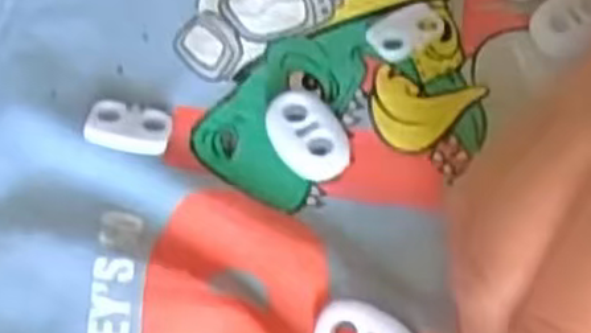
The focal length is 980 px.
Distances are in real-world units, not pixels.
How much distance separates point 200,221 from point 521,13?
9.5 cm

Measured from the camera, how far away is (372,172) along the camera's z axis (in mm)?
219

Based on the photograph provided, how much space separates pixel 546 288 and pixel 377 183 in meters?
0.07

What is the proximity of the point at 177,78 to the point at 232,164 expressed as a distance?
2.6cm

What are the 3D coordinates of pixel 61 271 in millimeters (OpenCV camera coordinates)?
(-48, 22, 205)

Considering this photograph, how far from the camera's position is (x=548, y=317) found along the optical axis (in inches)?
5.83

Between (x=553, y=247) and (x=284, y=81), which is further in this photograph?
(x=284, y=81)

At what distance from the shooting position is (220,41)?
9.16 inches

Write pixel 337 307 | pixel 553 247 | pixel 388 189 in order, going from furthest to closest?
pixel 388 189
pixel 337 307
pixel 553 247

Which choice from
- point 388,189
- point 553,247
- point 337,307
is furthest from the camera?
point 388,189

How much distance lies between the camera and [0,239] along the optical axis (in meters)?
0.21

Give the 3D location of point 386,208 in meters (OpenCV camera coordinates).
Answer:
(0.020, 0.009, 0.215)

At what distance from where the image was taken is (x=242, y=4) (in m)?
0.24

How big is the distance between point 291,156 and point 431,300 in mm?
44

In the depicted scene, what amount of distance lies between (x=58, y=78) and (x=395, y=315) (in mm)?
95

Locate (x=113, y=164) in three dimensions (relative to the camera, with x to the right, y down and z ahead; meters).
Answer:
(-0.040, 0.000, 0.216)

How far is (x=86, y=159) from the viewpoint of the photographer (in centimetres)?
21.7

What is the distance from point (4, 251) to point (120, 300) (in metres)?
0.03

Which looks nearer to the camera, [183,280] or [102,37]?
[183,280]

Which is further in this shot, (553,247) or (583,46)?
(583,46)

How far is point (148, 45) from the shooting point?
0.23m

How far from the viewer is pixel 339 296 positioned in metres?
0.20

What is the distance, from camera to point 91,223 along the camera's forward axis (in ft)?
0.69
